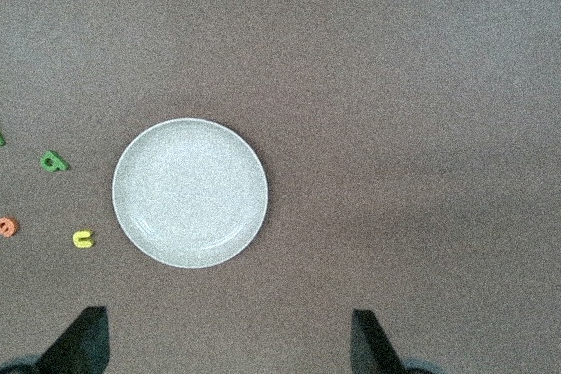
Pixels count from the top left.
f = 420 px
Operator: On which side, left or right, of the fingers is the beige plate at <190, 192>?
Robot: left
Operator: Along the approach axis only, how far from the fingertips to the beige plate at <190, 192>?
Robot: around 38.8 cm
